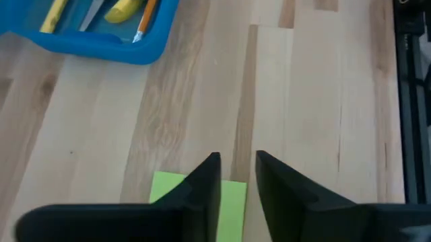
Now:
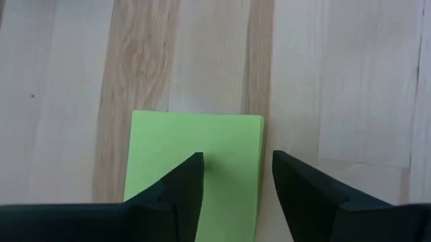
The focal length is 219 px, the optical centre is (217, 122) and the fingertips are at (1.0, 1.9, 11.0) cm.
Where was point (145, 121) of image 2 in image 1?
[162, 179]
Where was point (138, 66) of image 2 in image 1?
[159, 137]
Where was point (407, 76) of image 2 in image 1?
[333, 159]
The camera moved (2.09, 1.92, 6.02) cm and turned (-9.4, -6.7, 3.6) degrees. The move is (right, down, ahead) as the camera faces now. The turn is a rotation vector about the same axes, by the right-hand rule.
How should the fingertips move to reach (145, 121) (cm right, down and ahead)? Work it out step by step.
Same point in image 1: (162, 179)
Lens distortion: small
With the camera's turn undone = (162, 179) rotated by (9.4, 6.7, -3.6) degrees = (192, 143)
Parallax in x = 192 - 145 = 47 px
Pixels from centre = 192 - 217 = -25 px
Depth = (focal length * move right - pixels from centre * move ahead) / parallax = (219 * 2.09 - (-25) * 6.02) / 47 = (457.71 - (-150.5)) / 47 = 608.21 / 47 = 12.9 cm
Right of the camera = (x - centre x) * depth / focal length = (145 - 217) * 12.9 / 219 = -4.2 cm
Down from the camera = (y - centre y) * depth / focal length = (121 - 122) * 12.9 / 219 = -0.1 cm
From the fingertips = (right, down, depth) - fingertips = (-4.2, -0.1, 12.9) - (1.0, 1.9, 11.0) = (-5.2, -2.0, 1.9) cm
Between the fingers? no
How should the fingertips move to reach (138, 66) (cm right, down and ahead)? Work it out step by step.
Same point in image 1: (159, 137)
Lens distortion: small
With the camera's turn undone = (159, 137) rotated by (9.4, 6.7, -3.6) degrees = (186, 104)
Parallax in x = 186 - 138 = 48 px
Pixels from centre = 186 - 217 = -31 px
Depth = (focal length * move right - pixels from centre * move ahead) / parallax = (219 * 2.09 - (-31) * 6.02) / 48 = (457.71 - (-186.62)) / 48 = 644.33 / 48 = 13.4 cm
Right of the camera = (x - centre x) * depth / focal length = (138 - 217) * 13.4 / 219 = -4.8 cm
Down from the camera = (y - centre y) * depth / focal length = (66 - 122) * 13.4 / 219 = -3.4 cm
From the fingertips = (right, down, depth) - fingertips = (-4.8, -3.4, 13.4) - (1.0, 1.9, 11.0) = (-5.8, -5.3, 2.4) cm
Between the fingers? no
